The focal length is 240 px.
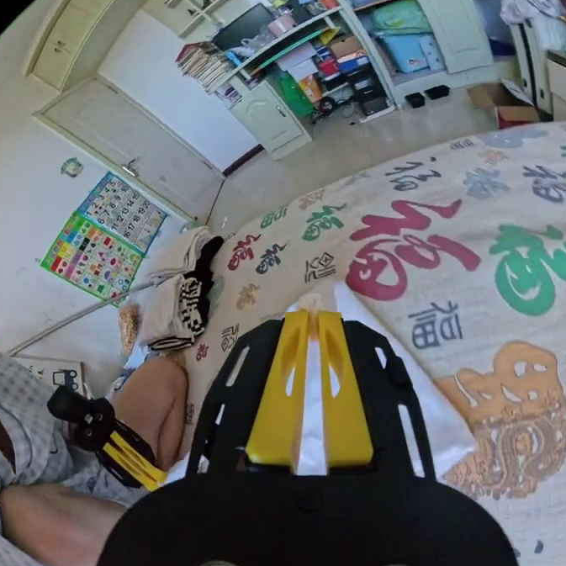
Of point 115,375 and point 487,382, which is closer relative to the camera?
point 487,382

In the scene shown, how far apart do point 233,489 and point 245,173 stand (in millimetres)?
2497

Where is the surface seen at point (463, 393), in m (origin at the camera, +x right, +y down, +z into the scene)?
(0.193, 0.113, 0.188)

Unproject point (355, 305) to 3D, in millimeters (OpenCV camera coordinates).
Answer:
(96, 29, 304)

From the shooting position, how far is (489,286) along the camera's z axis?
8.59 inches

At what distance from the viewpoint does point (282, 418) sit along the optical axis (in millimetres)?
64

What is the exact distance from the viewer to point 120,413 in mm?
411

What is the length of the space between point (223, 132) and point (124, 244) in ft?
4.80

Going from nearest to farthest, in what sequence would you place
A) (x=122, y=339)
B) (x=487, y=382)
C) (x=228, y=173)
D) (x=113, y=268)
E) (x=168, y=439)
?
1. (x=487, y=382)
2. (x=168, y=439)
3. (x=122, y=339)
4. (x=113, y=268)
5. (x=228, y=173)

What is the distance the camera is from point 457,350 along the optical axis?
215 millimetres

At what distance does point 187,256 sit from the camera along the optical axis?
61.8cm

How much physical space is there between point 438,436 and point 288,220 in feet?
1.67

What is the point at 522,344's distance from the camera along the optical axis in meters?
0.17

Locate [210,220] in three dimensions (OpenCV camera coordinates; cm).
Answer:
(-67.6, -58.6, 215.8)

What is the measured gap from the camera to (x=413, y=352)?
0.25 meters

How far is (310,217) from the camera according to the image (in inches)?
20.02

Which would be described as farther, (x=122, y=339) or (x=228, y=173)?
(x=228, y=173)

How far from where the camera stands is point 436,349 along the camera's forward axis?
0.758 feet

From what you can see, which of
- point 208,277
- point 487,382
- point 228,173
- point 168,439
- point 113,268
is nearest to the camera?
point 487,382

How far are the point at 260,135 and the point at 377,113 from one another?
0.87 metres

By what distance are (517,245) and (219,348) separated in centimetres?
55.1

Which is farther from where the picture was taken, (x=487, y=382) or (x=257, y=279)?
(x=257, y=279)

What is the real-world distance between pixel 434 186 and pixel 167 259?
68.2 centimetres
